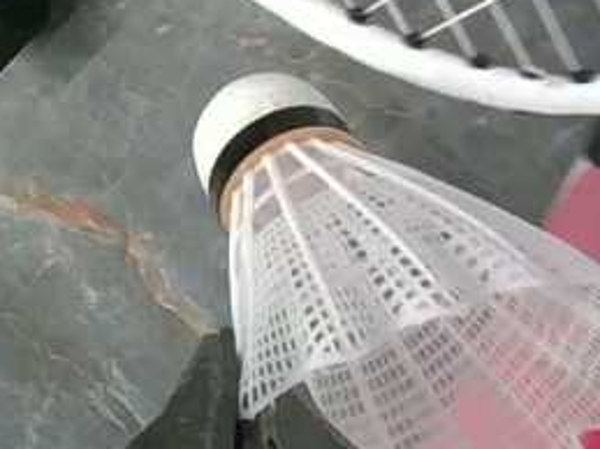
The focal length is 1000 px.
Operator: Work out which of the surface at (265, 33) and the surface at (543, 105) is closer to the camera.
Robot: The surface at (543, 105)
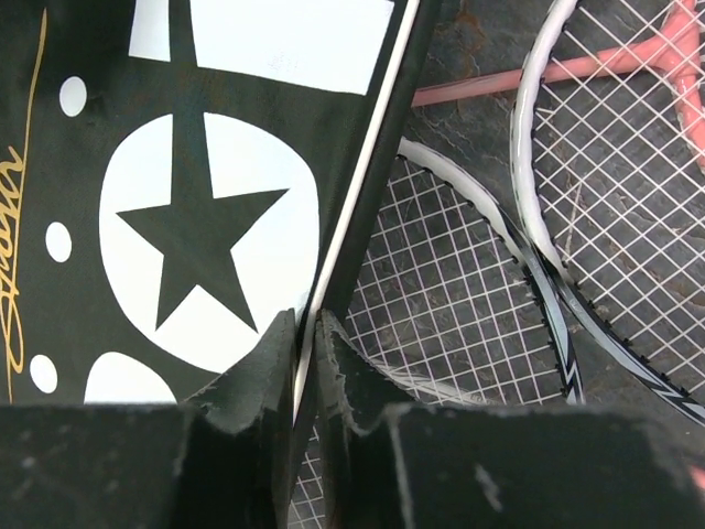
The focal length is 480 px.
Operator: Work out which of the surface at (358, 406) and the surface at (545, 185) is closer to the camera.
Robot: The surface at (358, 406)
